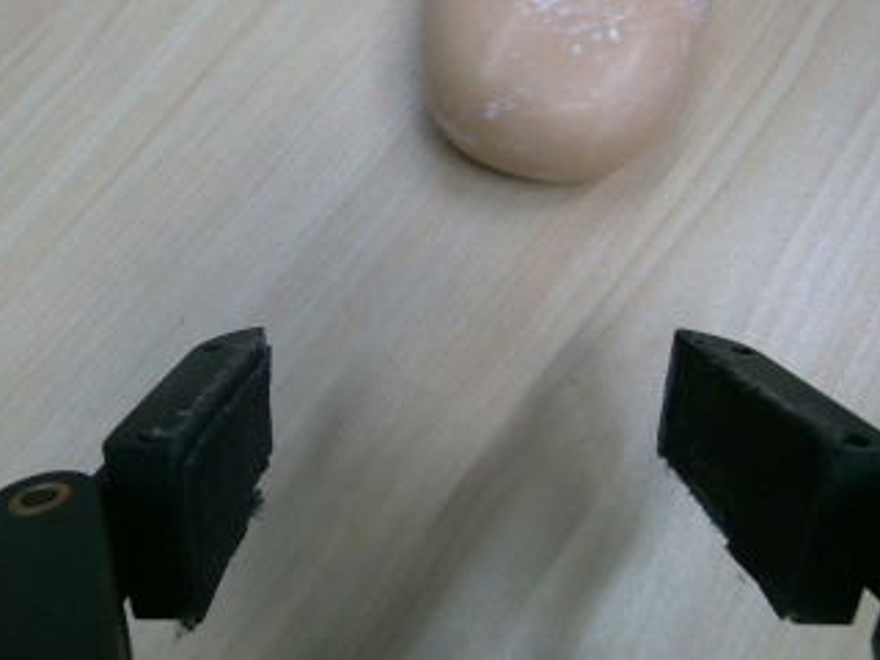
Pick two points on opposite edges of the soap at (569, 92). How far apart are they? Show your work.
Actual size ≈ 5.1 cm
Edges: (424, 92), (683, 92)
Size in the image = 683 − 424 = 259 px
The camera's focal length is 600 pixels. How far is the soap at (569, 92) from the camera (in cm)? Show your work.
Distance = focal length × actual size ÷ size in the image = 600 × 5.1 ÷ 259 = 11.8 cm
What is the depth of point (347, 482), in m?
0.121
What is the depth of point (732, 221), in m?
0.131
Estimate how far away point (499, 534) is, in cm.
11.9
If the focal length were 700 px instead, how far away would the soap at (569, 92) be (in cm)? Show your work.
Distance = focal length × actual size ÷ size in the image = 700 × 5.1 ÷ 259 = 13.8 cm
